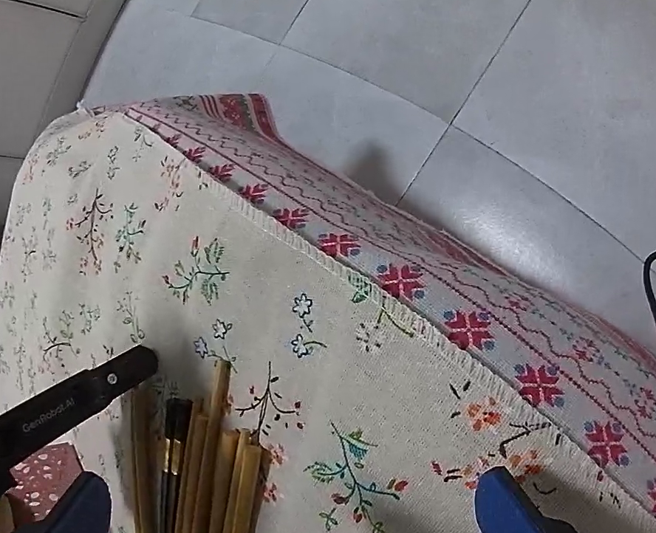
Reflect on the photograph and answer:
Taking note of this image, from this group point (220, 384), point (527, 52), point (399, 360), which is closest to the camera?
point (399, 360)

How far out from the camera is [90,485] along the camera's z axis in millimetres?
85

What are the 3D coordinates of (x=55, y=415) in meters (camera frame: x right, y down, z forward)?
(-0.109, 0.056, 0.150)

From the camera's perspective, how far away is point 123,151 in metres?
0.277

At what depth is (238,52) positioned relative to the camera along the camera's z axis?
0.647 m

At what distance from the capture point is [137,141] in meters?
0.269

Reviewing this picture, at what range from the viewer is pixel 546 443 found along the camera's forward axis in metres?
0.112

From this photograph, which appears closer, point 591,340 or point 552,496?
point 552,496

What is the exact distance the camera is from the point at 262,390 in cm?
18.1

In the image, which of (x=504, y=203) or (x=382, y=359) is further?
(x=504, y=203)

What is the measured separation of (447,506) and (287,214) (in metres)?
0.124

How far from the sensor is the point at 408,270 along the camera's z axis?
158 mm

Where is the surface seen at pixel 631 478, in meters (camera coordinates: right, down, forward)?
(0.090, 0.056, 0.100)

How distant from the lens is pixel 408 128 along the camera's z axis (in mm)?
462

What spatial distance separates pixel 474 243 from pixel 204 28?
0.620 m

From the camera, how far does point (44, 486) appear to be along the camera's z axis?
264 millimetres

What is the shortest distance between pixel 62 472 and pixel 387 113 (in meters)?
0.467

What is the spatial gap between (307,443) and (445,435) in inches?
2.26

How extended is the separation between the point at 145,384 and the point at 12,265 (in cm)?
29.5

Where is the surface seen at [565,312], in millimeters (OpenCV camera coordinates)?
(97, 15, 167)

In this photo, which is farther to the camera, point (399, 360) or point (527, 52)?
point (527, 52)

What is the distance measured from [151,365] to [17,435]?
97 millimetres

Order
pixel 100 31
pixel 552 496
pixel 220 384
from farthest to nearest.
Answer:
pixel 100 31 → pixel 220 384 → pixel 552 496
